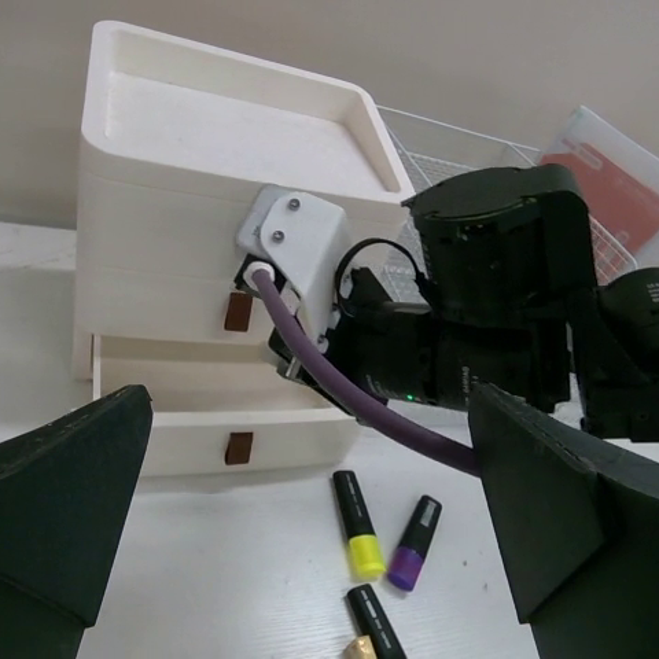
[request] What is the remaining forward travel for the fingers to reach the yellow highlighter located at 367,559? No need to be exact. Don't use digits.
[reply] six centimetres
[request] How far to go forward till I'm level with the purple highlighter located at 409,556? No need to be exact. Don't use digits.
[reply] seven centimetres
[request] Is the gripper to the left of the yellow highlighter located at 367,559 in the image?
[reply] yes
